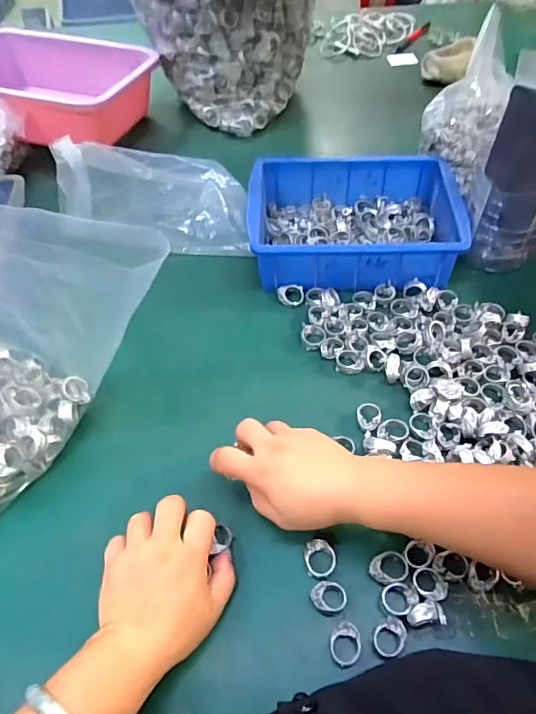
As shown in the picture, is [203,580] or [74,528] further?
[74,528]

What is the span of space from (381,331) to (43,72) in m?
0.74

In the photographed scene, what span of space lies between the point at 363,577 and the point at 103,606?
7.84 inches

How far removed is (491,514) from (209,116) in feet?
2.38

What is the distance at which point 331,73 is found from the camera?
3.093 ft

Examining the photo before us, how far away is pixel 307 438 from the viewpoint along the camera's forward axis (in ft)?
1.30

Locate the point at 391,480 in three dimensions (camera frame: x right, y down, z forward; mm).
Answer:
(88, 89, 338)

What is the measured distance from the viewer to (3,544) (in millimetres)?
423

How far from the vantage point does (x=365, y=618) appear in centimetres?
36.3

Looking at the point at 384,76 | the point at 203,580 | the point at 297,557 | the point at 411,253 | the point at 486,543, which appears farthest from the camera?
the point at 384,76

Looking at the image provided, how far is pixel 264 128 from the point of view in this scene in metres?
0.81

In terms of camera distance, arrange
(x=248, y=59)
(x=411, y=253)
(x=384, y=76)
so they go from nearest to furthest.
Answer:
(x=411, y=253)
(x=248, y=59)
(x=384, y=76)

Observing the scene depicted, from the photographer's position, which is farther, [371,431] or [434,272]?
[434,272]

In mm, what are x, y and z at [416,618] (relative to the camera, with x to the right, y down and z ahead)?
(112, 197, 348)

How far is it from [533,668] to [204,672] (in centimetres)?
22.7

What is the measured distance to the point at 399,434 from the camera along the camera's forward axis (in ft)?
1.52

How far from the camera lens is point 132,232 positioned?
1.032ft

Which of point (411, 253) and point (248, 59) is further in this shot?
point (248, 59)

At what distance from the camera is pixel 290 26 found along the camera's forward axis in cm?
76.7

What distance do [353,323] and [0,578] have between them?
41.1cm

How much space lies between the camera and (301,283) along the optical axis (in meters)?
0.57

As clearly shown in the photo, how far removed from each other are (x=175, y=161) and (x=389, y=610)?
22.56 inches

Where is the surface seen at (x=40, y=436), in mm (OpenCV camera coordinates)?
(-195, 69, 428)
